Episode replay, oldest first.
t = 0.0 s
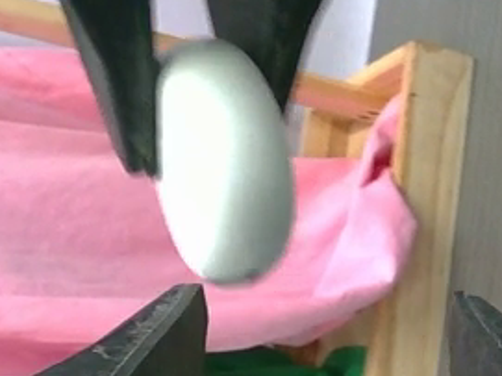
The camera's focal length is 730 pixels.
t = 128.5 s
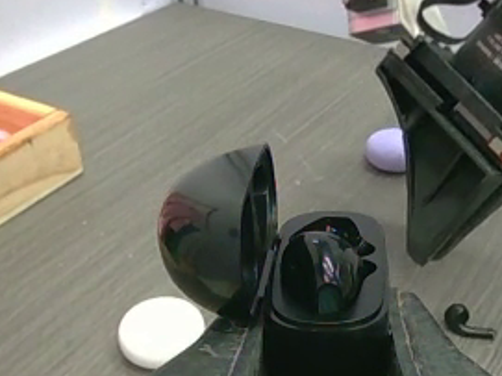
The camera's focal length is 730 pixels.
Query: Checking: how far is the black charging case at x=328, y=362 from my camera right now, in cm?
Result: 10.8
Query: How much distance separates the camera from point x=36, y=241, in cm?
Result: 53.1
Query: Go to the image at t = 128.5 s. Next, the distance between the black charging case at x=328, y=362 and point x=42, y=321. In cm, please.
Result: 38.1
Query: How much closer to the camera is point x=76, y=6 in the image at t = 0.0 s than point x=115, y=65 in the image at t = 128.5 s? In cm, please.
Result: 68.1
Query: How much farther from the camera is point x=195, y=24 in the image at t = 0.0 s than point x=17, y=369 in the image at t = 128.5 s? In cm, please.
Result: 32.3
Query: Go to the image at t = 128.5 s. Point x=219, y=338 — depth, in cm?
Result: 11.2
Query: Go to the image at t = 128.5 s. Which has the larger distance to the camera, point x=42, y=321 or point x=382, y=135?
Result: point x=382, y=135
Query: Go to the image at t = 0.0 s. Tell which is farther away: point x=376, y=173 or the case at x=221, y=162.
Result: point x=376, y=173
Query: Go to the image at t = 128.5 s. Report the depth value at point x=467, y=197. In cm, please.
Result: 40.3
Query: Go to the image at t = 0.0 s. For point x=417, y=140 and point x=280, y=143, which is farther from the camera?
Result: point x=417, y=140
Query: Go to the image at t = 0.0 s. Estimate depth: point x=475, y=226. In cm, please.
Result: 50.3
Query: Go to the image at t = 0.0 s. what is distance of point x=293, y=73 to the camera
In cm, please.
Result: 14.4
